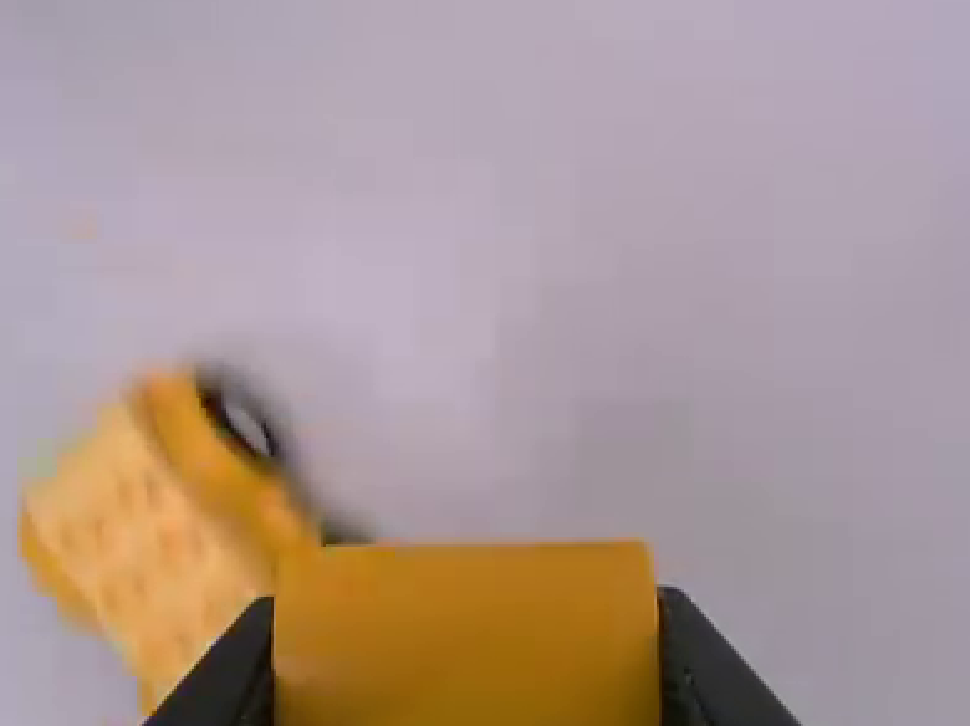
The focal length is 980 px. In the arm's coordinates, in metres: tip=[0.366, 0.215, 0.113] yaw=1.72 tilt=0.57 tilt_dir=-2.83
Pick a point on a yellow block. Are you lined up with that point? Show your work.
Yellow block: pixel (468, 689)
Spot straight below the gripper: (465, 647)
Offset right in the image ≈ 0.002 m
Offset up in the image ≈ 0.002 m
Image right, in the arm's axes = (cos(yaw), sin(yaw)) = (cos(1.72), sin(1.72)) = (-0.149, 0.989)
Image up, in the arm's axes = (-sin(yaw), cos(yaw)) = (-0.989, -0.149)
Move = offset right * image right + offset up * image up = 0.002 * (-0.149, 0.989) + 0.002 * (-0.989, -0.149) = (-0.002, 0.002) m
New position = tip + move = (0.366, 0.215) + (-0.002, 0.002) = (0.364, 0.217) m
Length of the move = sqrt((-0.002)^2 + 0.002^2) = 0.003 m
Lined up (within 0.02 m)? 0.003 < 0.02, so yes
